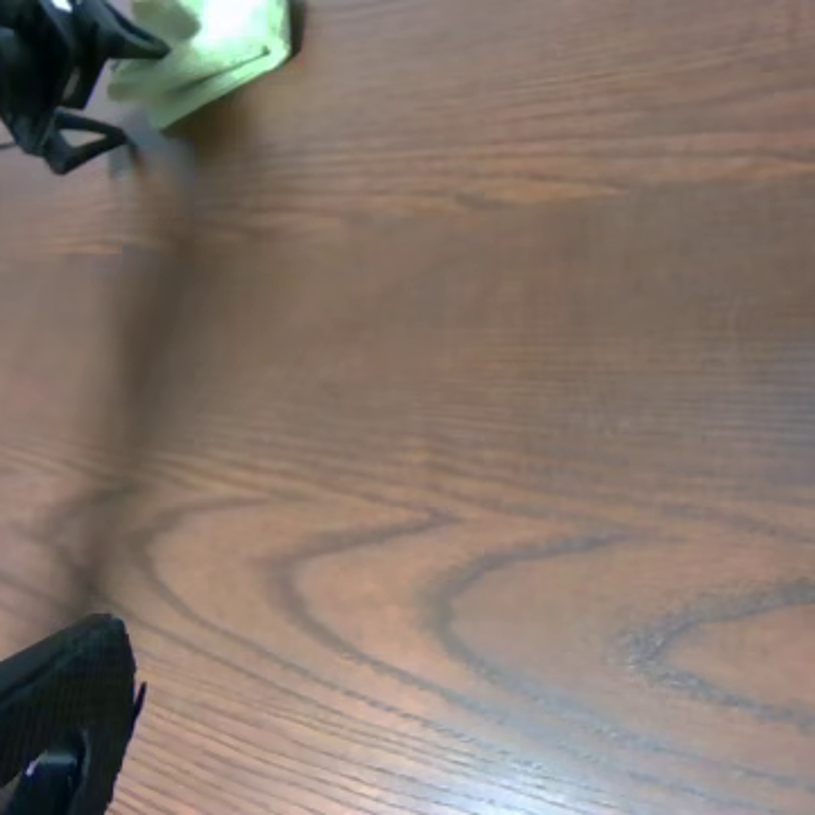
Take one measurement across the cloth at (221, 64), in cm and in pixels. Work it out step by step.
Physical span ≈ 12.3 cm
Opposite edges: (123, 64), (279, 64)
Span in pixels = 279 - 123 = 156 px
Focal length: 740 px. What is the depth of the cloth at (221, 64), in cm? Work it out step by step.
Distance from the camera = focal length * physical span / span in pixels = 740 * 12.3 / 156 = 58.3 cm
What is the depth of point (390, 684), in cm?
33.3
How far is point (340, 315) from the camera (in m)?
0.44
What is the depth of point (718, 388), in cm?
32.0
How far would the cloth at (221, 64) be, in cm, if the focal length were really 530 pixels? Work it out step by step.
Distance from the camera = focal length * physical span / span in pixels = 530 * 12.3 / 156 = 41.8 cm
